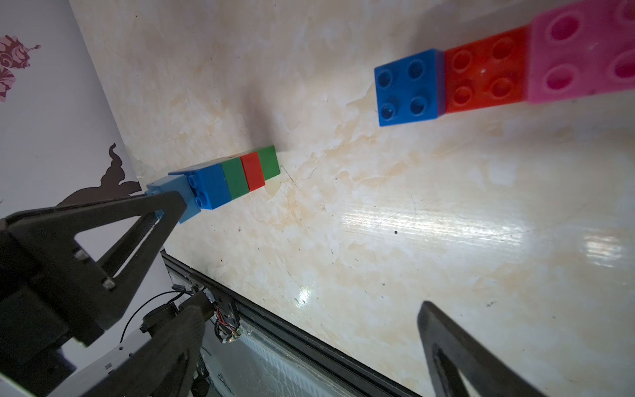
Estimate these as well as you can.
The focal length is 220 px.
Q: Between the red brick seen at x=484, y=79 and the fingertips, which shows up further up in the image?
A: the red brick seen at x=484, y=79
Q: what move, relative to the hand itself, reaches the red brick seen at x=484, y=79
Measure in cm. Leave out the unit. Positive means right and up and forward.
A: 8.9, 8.5, 6.4
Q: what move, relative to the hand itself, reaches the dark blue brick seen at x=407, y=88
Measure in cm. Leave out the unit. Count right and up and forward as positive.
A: 5.1, 8.1, 6.9
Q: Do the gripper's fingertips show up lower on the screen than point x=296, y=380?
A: no
